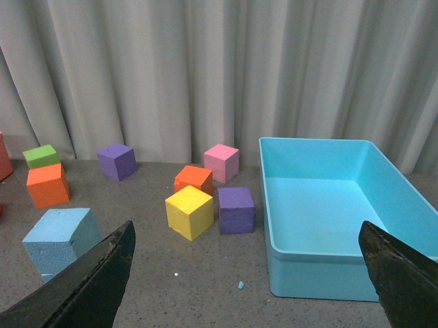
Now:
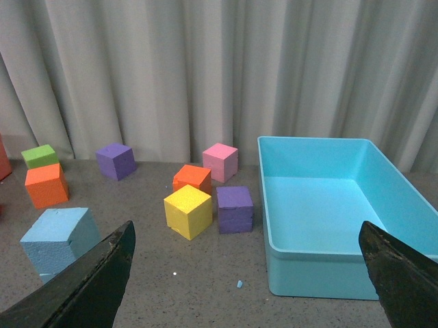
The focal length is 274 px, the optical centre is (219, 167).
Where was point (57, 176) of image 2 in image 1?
[59, 176]
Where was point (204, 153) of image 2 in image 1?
[205, 154]
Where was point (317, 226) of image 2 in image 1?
[319, 227]
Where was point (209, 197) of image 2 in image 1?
[210, 197]
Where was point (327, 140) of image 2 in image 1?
[328, 141]
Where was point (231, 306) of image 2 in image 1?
[232, 307]
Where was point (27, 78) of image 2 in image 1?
[29, 79]
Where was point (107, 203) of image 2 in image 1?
[108, 204]
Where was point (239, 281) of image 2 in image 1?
[241, 282]
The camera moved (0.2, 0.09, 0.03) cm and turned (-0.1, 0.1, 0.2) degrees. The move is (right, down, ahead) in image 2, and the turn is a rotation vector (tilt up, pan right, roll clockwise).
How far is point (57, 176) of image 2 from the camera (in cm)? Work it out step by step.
Same point in image 1: (59, 176)
Lens distortion: small
Without the rotation = (59, 176) rotated by (0.1, -0.1, -0.2) degrees = (58, 176)
Disparity in x = 58 − 57 = 1 px, too small to triangulate
Estimated depth ≈ 54.0 cm
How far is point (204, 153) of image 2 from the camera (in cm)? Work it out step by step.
Same point in image 1: (205, 154)
Lens distortion: small
Without the rotation = (205, 154) rotated by (0.1, -0.1, -0.2) degrees = (204, 154)
Disparity in y = 154 − 153 = 1 px, too small to triangulate
Estimated depth ≈ 62.6 cm
